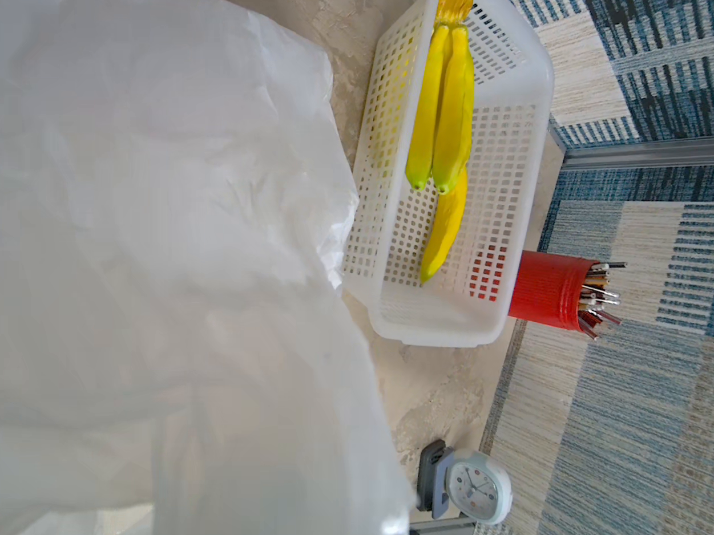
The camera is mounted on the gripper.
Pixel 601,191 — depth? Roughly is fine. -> Around 0.89 meters.
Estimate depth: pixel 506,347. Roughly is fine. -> Around 0.84 meters.
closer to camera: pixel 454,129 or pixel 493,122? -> Pixel 454,129.
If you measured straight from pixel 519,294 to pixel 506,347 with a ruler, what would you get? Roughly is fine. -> Around 0.21 meters.
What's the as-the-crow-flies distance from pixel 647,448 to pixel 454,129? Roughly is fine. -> Around 0.64 meters.
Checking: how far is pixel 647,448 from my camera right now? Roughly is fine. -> Around 0.73 meters.
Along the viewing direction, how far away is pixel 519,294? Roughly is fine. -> Around 0.66 meters.
